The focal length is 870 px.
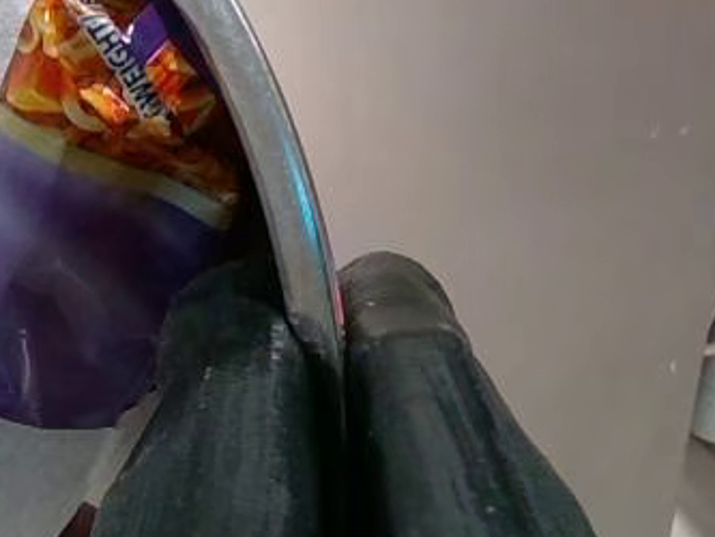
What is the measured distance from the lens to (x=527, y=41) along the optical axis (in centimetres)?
27.3

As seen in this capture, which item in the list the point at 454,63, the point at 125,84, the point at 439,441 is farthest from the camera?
the point at 454,63

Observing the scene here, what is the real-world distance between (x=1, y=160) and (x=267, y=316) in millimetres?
38

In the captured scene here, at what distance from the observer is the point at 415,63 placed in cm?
26.1

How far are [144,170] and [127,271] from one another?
13 millimetres

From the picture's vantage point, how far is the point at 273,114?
3.56 inches

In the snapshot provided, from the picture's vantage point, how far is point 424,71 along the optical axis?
10.37 inches

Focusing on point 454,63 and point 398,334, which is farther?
point 454,63

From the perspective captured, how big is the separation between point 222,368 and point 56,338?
37mm

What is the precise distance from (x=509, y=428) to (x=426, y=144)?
8.54 inches

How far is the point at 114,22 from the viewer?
3.62 inches

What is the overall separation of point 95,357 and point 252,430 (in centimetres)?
4.8

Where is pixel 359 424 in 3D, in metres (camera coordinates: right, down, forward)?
(0.000, 0.013, 0.075)

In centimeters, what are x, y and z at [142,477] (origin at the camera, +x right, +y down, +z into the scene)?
(-1.6, 1.6, 6.4)

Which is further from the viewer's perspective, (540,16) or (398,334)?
(540,16)

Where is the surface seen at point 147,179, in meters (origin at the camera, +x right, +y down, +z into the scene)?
(-0.025, -0.010, 0.099)

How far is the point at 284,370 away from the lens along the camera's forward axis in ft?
0.250

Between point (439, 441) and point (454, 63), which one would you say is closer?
point (439, 441)

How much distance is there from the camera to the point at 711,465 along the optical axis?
3.496ft

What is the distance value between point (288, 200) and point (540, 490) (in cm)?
4.0

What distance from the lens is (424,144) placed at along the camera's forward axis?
0.278 metres

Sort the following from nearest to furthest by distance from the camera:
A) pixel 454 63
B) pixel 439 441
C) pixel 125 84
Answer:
pixel 439 441, pixel 125 84, pixel 454 63

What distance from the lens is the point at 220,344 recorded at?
8.2 cm
